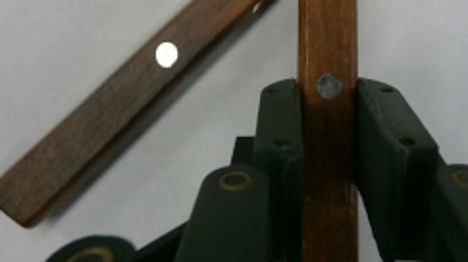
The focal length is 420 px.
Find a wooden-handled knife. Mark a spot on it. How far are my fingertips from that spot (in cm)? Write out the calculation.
Where the fingertips would meet: pixel (328, 113), depth ~ 11.4 cm
Wooden-handled knife: pixel (330, 27), depth ~ 8.7 cm
Forward = object depth - fingertip depth = 8.7 - 11.4 = -2.7 cm
Right of the fingertips ~ -0.2 cm
Down from the fingertips ~ -1.9 cm
Straight-line distance = sqrt(forward**2 + right**2 + down**2) = sqrt((-2.7)**2 + (-0.2)**2 + (-1.9)**2) = 3.3 cm
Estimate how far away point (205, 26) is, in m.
0.116
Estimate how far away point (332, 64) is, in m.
0.088
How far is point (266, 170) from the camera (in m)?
0.071
